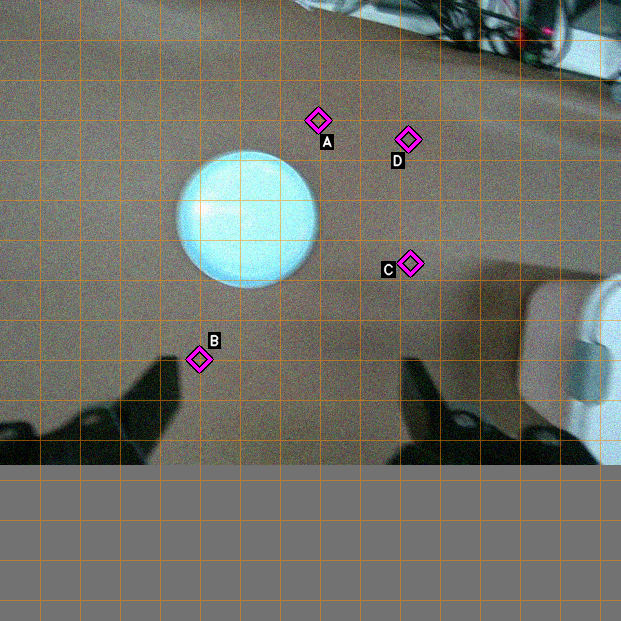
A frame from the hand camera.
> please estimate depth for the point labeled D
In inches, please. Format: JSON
{"result_in": 21.7}
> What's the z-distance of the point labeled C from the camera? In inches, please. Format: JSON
{"result_in": 21.6}
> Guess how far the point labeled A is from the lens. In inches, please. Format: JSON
{"result_in": 21.2}
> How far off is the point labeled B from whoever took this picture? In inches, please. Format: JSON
{"result_in": 20.4}
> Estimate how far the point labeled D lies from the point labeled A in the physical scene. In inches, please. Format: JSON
{"result_in": 5.3}
